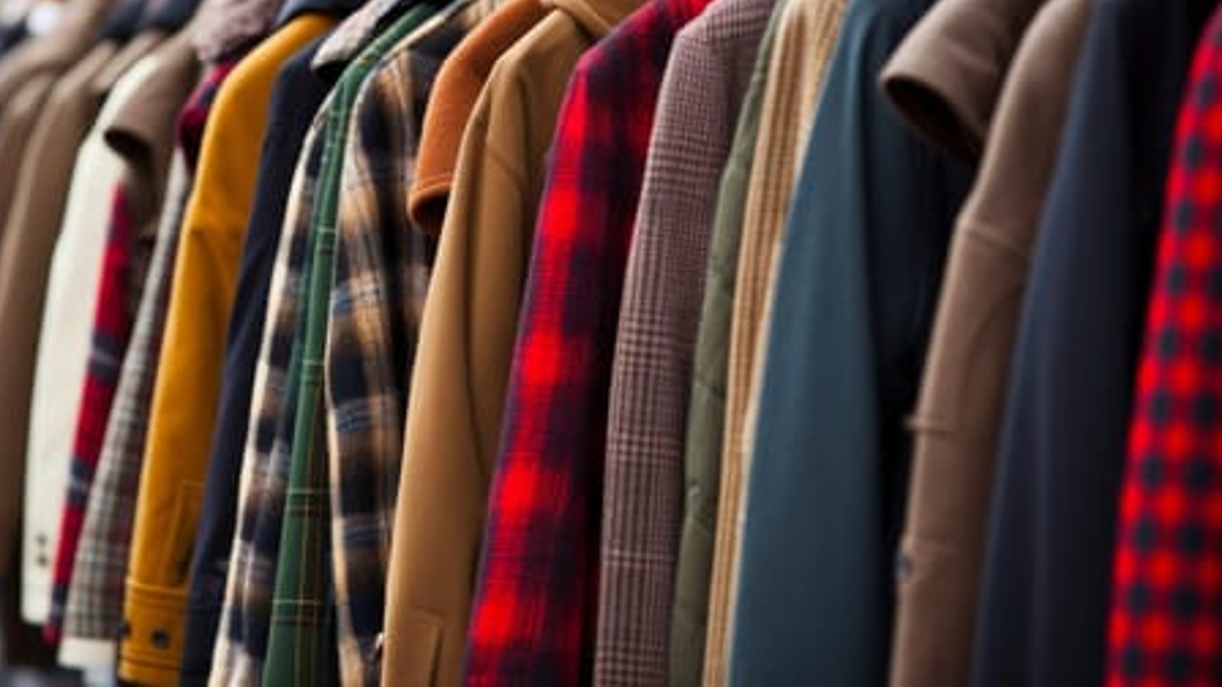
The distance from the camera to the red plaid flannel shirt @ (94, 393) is 12.6 ft.
